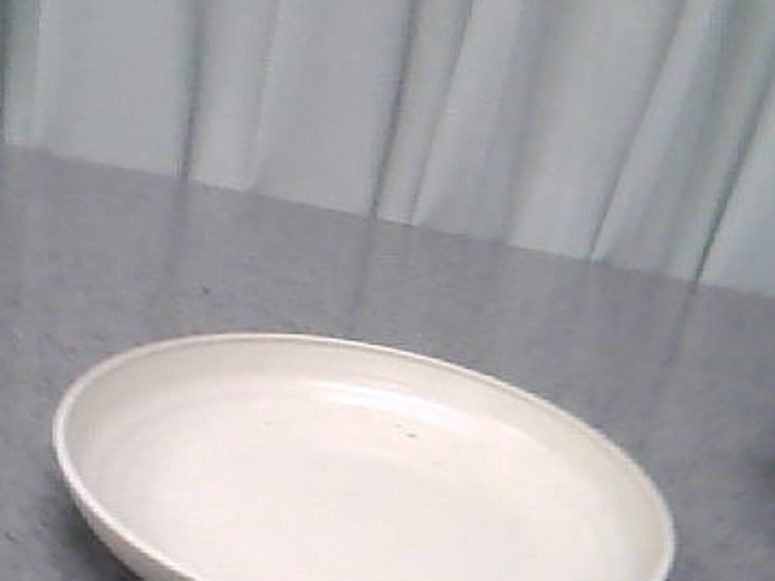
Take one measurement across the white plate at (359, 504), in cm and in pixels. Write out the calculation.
Physical span ≈ 18.2 cm
Endpoints: (54, 449), (672, 562)
Apparent span = √((672 − 54)² + (562 − 449)²) = 628 px
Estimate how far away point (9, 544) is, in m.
0.306
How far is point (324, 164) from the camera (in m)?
0.729
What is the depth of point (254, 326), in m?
0.503
